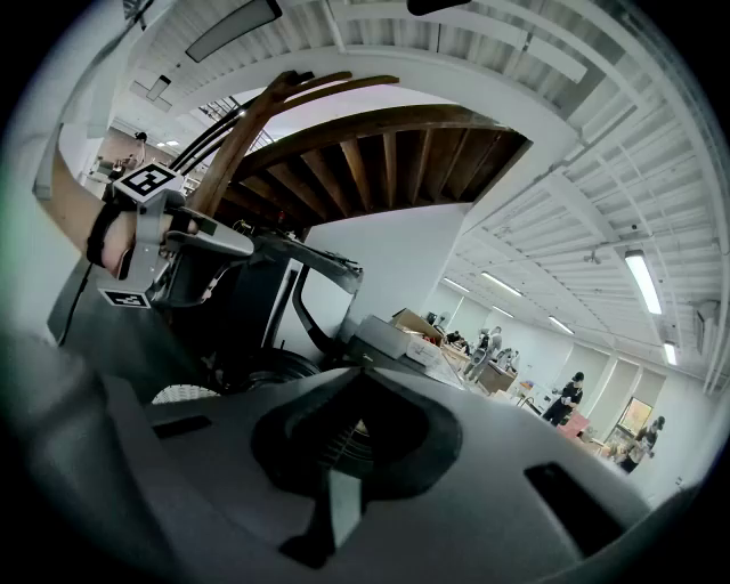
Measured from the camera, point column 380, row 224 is 2.1 meters away.
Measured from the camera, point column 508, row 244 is 2.4 meters away.
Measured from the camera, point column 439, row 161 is 1.2 meters away.
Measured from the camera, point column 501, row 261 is 3.0 meters away.
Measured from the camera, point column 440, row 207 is 2.0 meters away.
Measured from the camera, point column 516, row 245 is 2.3 meters away.
